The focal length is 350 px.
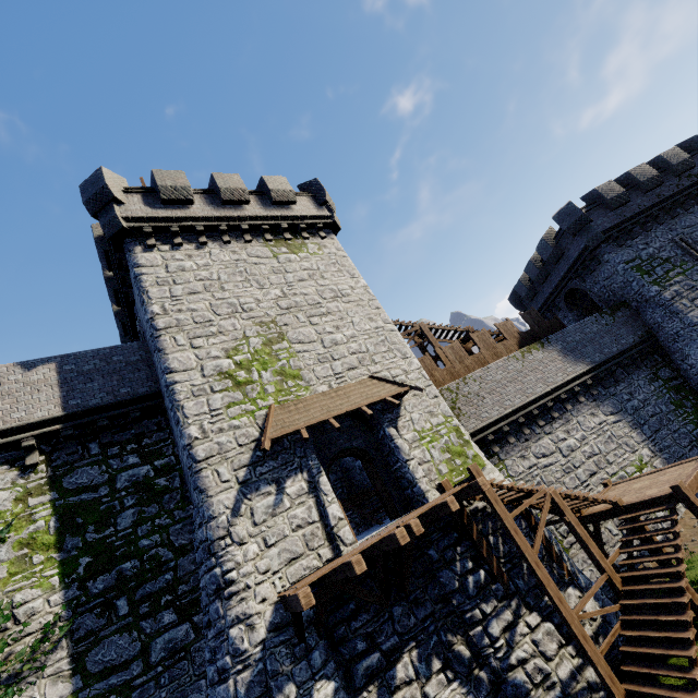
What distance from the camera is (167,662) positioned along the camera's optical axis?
9.66 metres

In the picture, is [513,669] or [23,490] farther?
[23,490]

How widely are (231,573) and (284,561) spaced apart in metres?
1.35

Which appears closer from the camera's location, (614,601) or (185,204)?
(614,601)

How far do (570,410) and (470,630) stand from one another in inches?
494

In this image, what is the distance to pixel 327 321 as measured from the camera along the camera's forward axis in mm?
15000

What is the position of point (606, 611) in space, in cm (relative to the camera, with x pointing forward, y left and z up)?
(959, -709, -721)

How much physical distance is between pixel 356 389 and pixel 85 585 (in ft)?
32.5

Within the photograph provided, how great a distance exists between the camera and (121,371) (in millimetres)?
13352

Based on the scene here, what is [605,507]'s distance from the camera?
1245 cm

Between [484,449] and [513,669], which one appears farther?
[484,449]

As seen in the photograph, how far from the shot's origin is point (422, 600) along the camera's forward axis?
33.7 feet

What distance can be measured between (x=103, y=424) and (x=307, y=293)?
908 cm

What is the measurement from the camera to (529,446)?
16953 millimetres

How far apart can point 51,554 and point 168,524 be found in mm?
3017

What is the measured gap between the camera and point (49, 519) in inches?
416

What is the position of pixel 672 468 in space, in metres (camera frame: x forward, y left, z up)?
(12.75, -11.81, -4.36)

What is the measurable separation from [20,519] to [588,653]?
16004mm

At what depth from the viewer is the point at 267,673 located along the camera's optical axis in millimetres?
7648

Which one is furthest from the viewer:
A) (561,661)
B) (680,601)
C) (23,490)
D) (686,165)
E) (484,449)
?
(686,165)

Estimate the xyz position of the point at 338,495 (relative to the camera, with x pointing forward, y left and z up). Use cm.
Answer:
(1886, 56, -793)

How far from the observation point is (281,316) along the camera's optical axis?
46.9 ft

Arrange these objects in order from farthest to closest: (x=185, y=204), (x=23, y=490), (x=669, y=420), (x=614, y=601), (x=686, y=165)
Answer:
(x=686, y=165) → (x=669, y=420) → (x=185, y=204) → (x=614, y=601) → (x=23, y=490)
